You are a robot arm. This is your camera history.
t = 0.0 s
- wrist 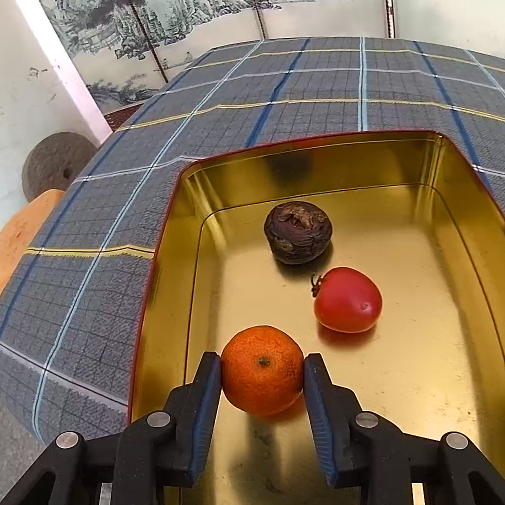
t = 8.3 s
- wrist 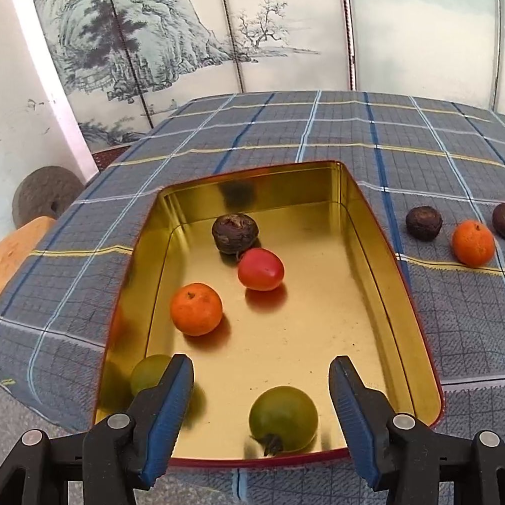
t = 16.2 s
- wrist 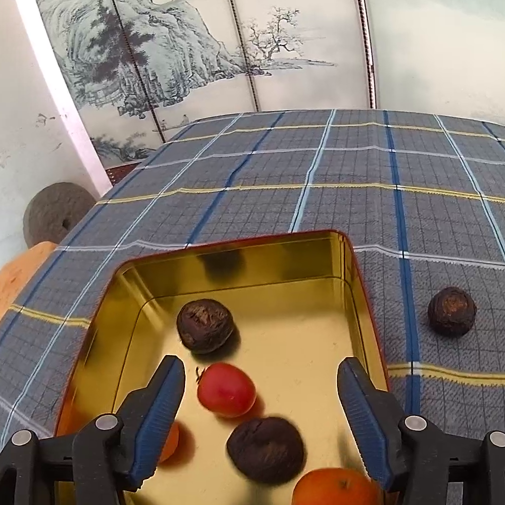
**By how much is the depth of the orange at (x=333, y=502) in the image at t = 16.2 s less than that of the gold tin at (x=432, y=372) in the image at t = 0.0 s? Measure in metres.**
0.025

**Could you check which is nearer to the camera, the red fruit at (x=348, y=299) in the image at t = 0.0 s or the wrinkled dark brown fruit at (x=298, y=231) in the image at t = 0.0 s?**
red fruit

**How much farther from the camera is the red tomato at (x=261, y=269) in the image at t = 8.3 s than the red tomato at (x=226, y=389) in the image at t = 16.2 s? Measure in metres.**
0.056

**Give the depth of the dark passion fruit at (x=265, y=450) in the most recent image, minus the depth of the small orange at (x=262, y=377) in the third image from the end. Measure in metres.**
0.023

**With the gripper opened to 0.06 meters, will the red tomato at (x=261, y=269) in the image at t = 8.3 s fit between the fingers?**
yes

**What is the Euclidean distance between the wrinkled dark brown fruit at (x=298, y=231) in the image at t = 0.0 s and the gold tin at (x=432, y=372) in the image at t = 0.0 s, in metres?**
0.104

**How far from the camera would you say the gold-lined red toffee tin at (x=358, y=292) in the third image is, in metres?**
0.174

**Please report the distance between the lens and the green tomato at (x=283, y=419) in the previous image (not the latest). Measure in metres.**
0.139

